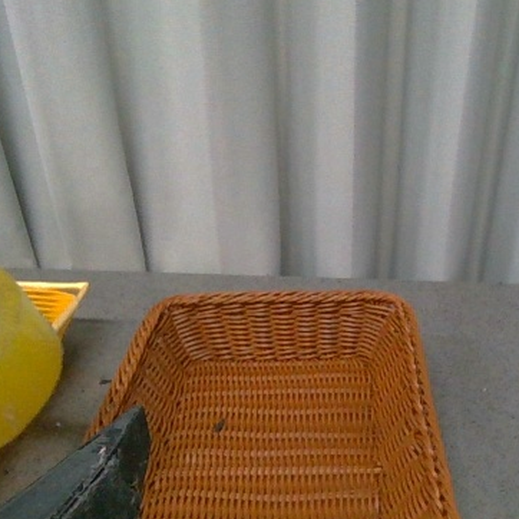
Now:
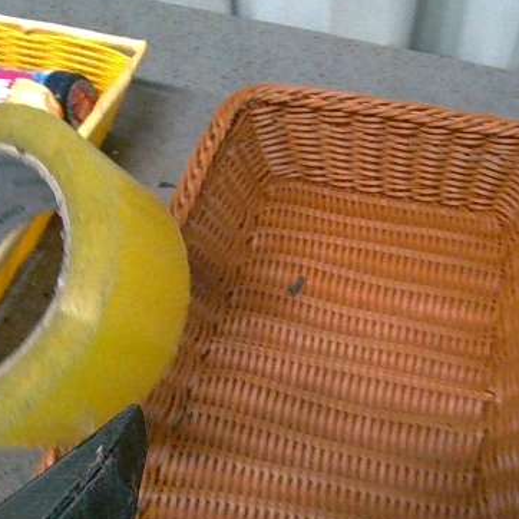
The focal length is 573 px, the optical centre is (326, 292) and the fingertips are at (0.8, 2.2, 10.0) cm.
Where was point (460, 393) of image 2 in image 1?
[356, 471]
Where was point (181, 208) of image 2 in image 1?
[123, 383]
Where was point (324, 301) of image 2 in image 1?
[242, 432]
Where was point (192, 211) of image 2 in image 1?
[134, 375]
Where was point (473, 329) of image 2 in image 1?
[358, 430]
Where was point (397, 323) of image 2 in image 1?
[300, 436]
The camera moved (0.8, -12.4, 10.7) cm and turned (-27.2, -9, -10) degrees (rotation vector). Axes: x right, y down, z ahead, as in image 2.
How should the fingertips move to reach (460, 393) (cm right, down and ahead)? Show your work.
In image 1: (356, 471)
Lens distortion: small
Corrected for the turn = (356, 471) rotated by (27.2, 9, 10) degrees = (439, 204)
Shift in y = 204 − 393 = -189 px
Pixels from centre = 204 − 292 = -88 px
Depth = (focal length × move down − pixels from centre × move ahead) / shift = (573 × (-12.4) − (-88) × 10.7) / (-189) = (-7105.2 − (-941.6)) / (-189) = -6163.6 / (-189) = 32.6 cm
Right of the camera = (x − centre x) × depth / focal length = (460 − 326) × 32.6 / 573 = 7.6 cm
Down from the camera = (y − centre y) × depth / focal length = (393 − 292) × 32.6 / 573 = 5.7 cm
From the fingertips = (right, down, depth) − fingertips = (7.6, 5.7, 32.6) − (0.8, 2.2, 10.0) = (6.8, 3.5, 22.6) cm
If I closed now, would that point be between the fingertips? no
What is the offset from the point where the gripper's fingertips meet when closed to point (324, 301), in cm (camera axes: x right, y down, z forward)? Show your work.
In image 1: (242, 432)
Lens distortion: small
Corrected for the turn = (242, 432) rotated by (27.2, 9, 10) degrees = (335, 147)
Shift in y = 147 − 301 = -154 px
Pixels from centre = 147 − 292 = -145 px
Depth = (focal length × move down − pixels from centre × move ahead) / shift = (573 × (-12.4) − (-145) × 10.7) / (-154) = (-7105.2 − (-1551.5)) / (-154) = -5553.7 / (-154) = 36.1 cm
Right of the camera = (x − centre x) × depth / focal length = (324 − 326) × 36.1 / 573 = -0.1 cm
Down from the camera = (y − centre y) × depth / focal length = (301 − 292) × 36.1 / 573 = 0.6 cm
From the fingertips = (right, down, depth) − fingertips = (-0.1, 0.6, 36.1) − (0.8, 2.2, 10.0) = (-0.9, -1.6, 26.1) cm
If I closed now, would that point be between the fingertips? no
